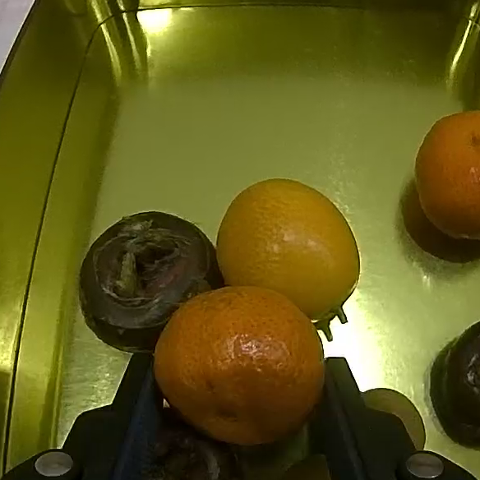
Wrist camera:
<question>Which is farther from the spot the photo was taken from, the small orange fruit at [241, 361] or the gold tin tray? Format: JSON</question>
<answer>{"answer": "gold tin tray"}</answer>
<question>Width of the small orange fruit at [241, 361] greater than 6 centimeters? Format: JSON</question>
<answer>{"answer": false}</answer>
